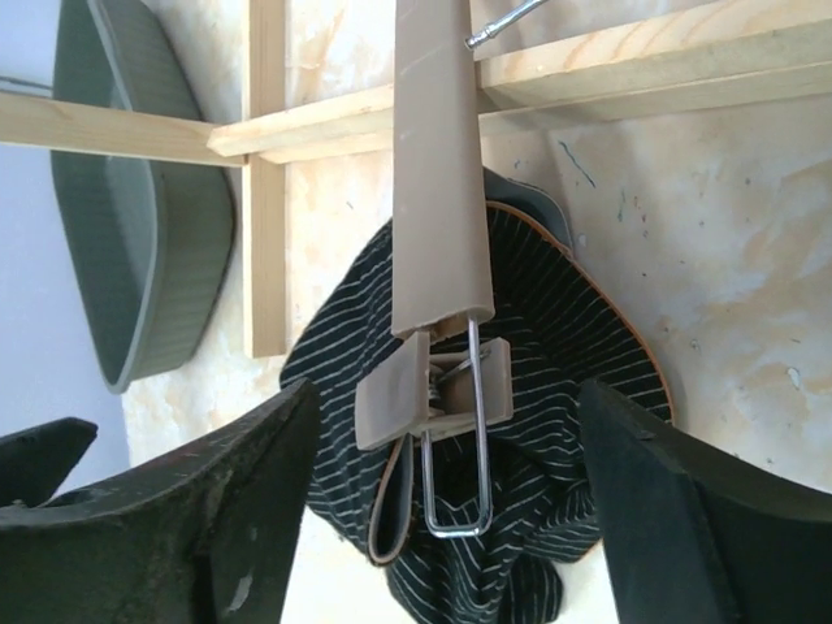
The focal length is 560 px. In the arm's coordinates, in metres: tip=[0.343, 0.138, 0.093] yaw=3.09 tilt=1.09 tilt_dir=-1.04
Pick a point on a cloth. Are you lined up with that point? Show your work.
Cloth: pixel (479, 579)
Going straight down, the gripper lands at: (454, 393)
Gap right in the image: about -0.023 m (measured parallel to the ground, though from here the point appears right of the landing spot)
Gap up in the image: about -0.070 m
Image right, in the arm's axes = (cos(yaw), sin(yaw)) = (cos(3.09), sin(3.09)) = (-0.999, 0.052)
Image up, in the arm's axes = (-sin(yaw), cos(yaw)) = (-0.052, -0.999)
Move = gap right * image right + gap up * image up = -0.023 * (-0.999, 0.052) + (-0.070) * (-0.052, -0.999) = (0.027, 0.069) m
Target = tip + move = (0.343, 0.138) + (0.027, 0.069) = (0.370, 0.207) m
Distance to move = sqrt(0.027^2 + 0.069^2) = 0.074 m
Lined up (within 0.02 m)? 0.074 >= 0.02, so no
